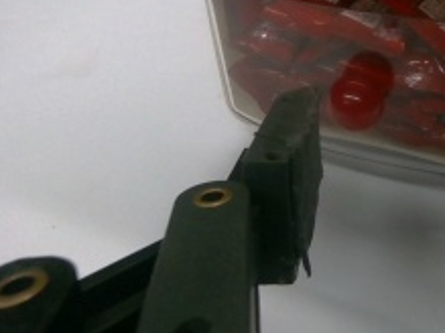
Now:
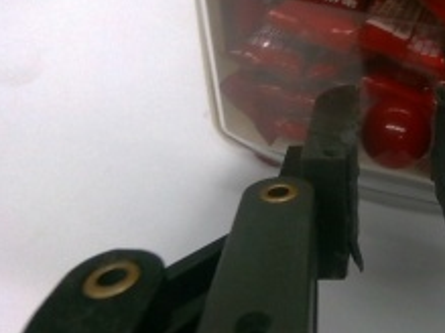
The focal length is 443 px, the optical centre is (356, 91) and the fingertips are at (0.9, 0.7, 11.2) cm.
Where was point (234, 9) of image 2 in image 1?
[237, 7]
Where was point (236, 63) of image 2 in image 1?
[241, 53]
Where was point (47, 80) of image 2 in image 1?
[102, 72]
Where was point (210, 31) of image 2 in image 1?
[217, 26]
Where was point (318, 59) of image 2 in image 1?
[305, 47]
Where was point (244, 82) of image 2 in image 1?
[248, 67]
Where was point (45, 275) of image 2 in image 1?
[98, 221]
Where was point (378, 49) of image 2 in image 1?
[350, 37]
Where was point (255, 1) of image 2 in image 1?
[254, 0]
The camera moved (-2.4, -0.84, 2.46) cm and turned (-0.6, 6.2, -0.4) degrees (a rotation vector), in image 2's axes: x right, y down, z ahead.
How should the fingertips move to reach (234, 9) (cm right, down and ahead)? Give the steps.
In image 1: (237, 7)
Lens distortion: small
With the camera's turn undone = (237, 7) rotated by (0.6, -6.2, 0.4) degrees = (184, -2)
Shift in x = 184 - 234 = -50 px
Pixels from centre = 184 - 356 = -172 px
Depth = (focal length × move right - pixels from centre × move ahead) / shift = (443 × (-2.4) - (-172) × 2.46) / (-50) = (-1063.2 - (-423.12)) / (-50) = -640.08 / (-50) = 12.8 cm
Right of the camera = (x - centre x) × depth / focal length = (234 - 356) × 12.8 / 443 = -3.5 cm
Down from the camera = (y - centre y) × depth / focal length = (9 - 91) × 12.8 / 443 = -2.4 cm
Offset = (right, down, depth) - fingertips = (-3.5, -2.4, 12.8) - (0.9, 0.7, 11.2) = (-4.4, -3.1, 1.6) cm
Between the fingers? no
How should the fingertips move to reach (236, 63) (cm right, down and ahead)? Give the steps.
In image 1: (241, 53)
Lens distortion: small
With the camera's turn undone = (241, 53) rotated by (0.6, -6.2, 0.4) degrees = (188, 46)
Shift in x = 188 - 236 = -48 px
Pixels from centre = 188 - 356 = -168 px
Depth = (focal length × move right - pixels from centre × move ahead) / shift = (443 × (-2.4) - (-168) × 2.46) / (-48) = (-1063.2 - (-413.28)) / (-48) = -649.92 / (-48) = 13.5 cm
Right of the camera = (x - centre x) × depth / focal length = (236 - 356) × 13.5 / 443 = -3.7 cm
Down from the camera = (y - centre y) × depth / focal length = (63 - 91) × 13.5 / 443 = -0.9 cm
Offset = (right, down, depth) - fingertips = (-3.7, -0.9, 13.5) - (0.9, 0.7, 11.2) = (-4.6, -1.6, 2.3) cm
Between the fingers? no
